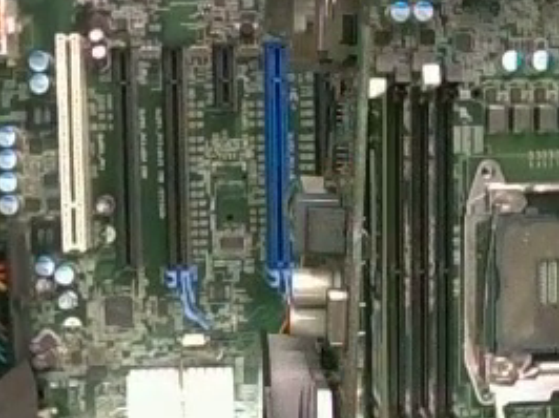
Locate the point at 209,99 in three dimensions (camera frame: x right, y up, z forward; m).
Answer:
(-0.029, 0.045, 0.338)

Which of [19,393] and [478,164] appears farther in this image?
[478,164]

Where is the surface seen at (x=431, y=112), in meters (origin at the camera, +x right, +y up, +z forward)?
(0.062, 0.040, 0.340)

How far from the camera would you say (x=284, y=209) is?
1.100ft

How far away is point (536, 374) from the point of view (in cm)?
34.7

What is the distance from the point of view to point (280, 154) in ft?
1.094

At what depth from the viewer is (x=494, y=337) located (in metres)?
0.349

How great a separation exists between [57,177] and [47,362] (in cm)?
7.6

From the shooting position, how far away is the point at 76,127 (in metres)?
0.323

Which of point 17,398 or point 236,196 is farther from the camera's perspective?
point 236,196

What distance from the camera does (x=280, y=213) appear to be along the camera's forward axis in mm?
336

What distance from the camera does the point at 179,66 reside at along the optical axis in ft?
1.080

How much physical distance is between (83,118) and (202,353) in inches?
4.25

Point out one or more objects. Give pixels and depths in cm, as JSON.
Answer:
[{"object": "processor socket", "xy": [551, 284], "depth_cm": 35.0}]

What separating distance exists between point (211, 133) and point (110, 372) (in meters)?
0.108

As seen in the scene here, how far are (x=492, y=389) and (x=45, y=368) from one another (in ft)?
0.609

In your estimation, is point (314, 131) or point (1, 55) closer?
point (1, 55)

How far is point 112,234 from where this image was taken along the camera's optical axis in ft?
1.109
